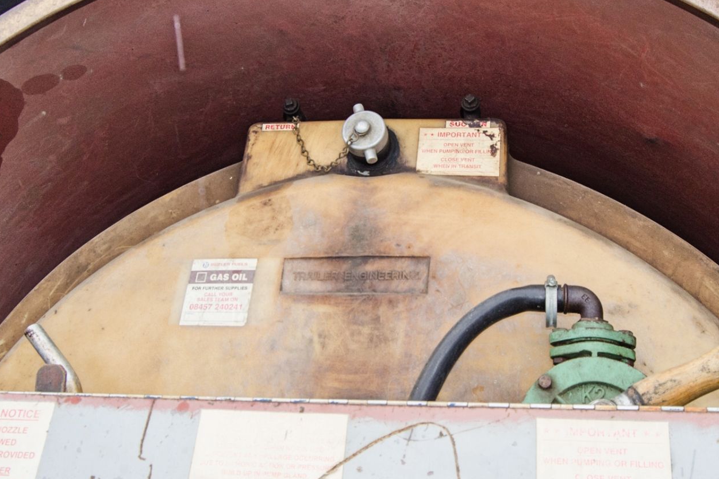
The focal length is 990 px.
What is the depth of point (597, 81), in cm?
147.4
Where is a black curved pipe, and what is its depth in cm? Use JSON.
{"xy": [496, 315], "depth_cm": 131.9}
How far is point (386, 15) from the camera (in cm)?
150.4
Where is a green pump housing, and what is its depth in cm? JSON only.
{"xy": [587, 364], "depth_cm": 120.9}
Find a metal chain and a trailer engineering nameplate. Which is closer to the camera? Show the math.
Metal chain: pixel (307, 154), depth ~ 160.3 cm
Trailer engineering nameplate: pixel (356, 275), depth ~ 144.7 cm
Comparison: 144.7 < 160.3
Closer to the camera: trailer engineering nameplate
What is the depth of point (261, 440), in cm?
98.5
